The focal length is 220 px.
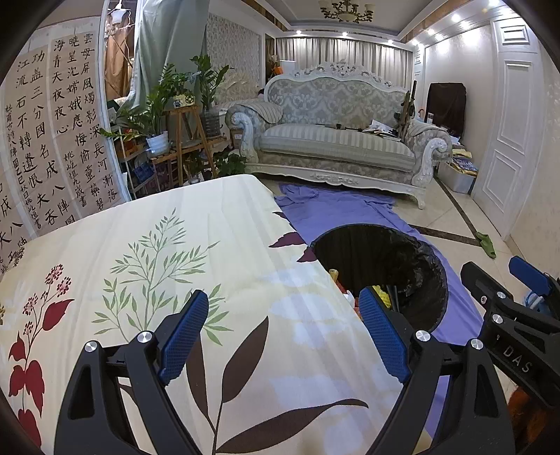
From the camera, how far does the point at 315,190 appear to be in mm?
1697

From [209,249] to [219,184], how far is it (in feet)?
0.678

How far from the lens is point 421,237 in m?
1.243

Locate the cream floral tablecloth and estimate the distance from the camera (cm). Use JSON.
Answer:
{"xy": [151, 245], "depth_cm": 28.3}

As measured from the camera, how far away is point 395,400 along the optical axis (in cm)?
12.4

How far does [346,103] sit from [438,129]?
37.05 inches

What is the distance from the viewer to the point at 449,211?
1.555 metres

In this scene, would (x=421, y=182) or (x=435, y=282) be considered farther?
(x=421, y=182)

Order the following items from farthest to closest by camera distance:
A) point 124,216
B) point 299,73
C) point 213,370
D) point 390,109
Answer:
point 299,73 > point 390,109 > point 124,216 > point 213,370

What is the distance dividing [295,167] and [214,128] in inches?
28.20

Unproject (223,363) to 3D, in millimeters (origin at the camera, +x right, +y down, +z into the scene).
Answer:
(-53, 113, 161)

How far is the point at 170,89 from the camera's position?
1029 millimetres

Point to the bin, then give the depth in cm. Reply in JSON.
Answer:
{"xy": [413, 256], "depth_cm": 38.2}

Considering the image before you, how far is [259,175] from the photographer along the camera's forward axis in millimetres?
1896

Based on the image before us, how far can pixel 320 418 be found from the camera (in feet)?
0.398

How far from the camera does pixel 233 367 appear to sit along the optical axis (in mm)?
158

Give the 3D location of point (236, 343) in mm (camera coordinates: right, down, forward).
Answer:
(-43, 99, 177)

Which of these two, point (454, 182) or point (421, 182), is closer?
point (421, 182)

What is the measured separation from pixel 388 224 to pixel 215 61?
3383 millimetres
